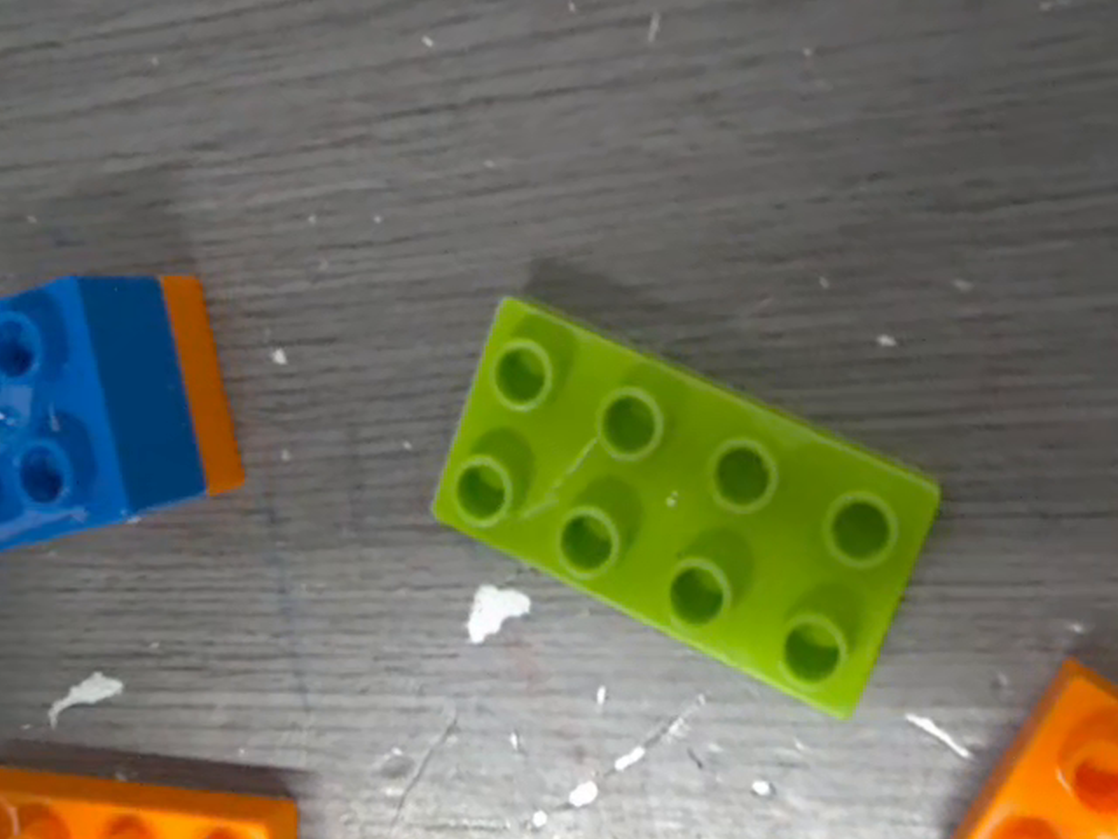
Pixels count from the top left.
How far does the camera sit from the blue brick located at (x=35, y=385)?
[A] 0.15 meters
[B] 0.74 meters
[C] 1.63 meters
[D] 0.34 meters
[A]
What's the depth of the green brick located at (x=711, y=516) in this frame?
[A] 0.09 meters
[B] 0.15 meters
[B]
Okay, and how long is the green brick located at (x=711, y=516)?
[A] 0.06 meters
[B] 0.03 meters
[A]
